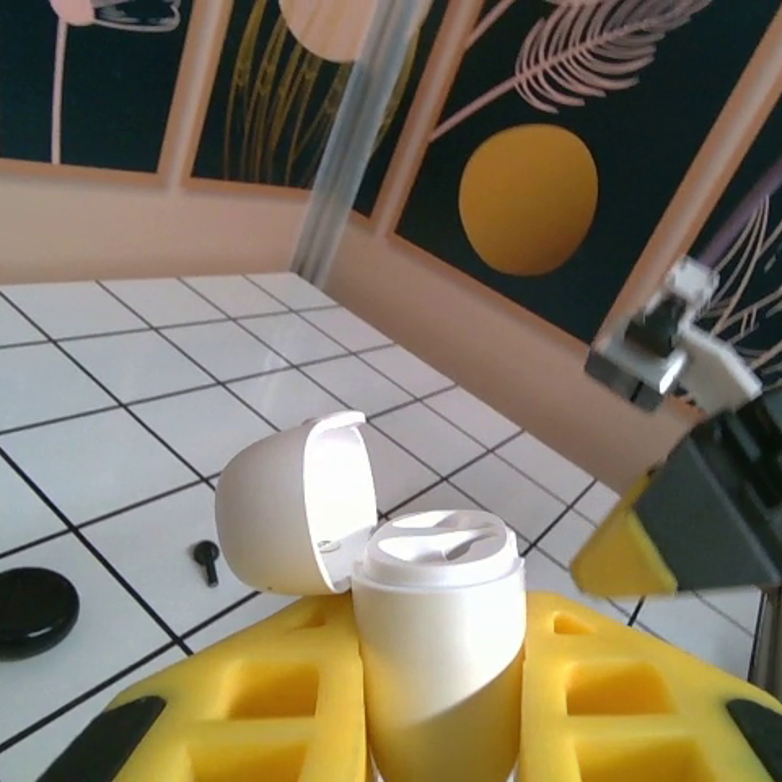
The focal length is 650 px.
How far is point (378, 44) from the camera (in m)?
0.807
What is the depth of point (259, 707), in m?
0.071
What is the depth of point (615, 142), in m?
0.716
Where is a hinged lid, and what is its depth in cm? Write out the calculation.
Pixel: (295, 504)
Endpoints: (286, 430), (306, 593)
Apparent size = √((306 − 286)² + (593 − 430)²) = 164 px
Physical size ≈ 2.0 cm
Distance from the camera = focal length × physical size ÷ apparent size = 650 × 2.0 ÷ 164 = 7.9 cm
